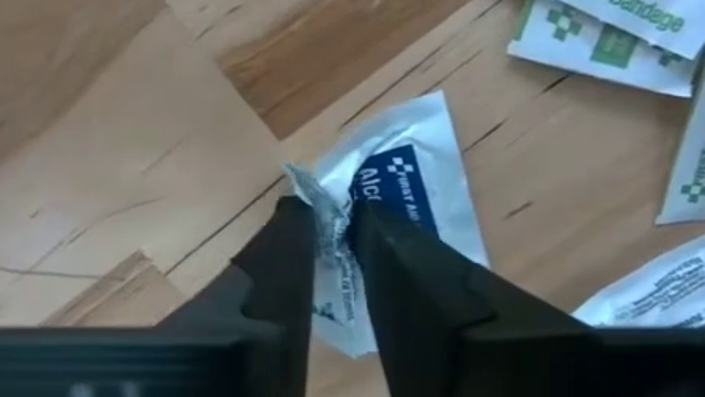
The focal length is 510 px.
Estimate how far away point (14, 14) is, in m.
0.08
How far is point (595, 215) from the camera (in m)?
0.08
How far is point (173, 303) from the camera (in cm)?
9.2
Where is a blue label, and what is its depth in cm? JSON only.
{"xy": [387, 178], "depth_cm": 8.2}
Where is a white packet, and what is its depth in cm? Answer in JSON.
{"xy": [562, 38], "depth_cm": 7.1}
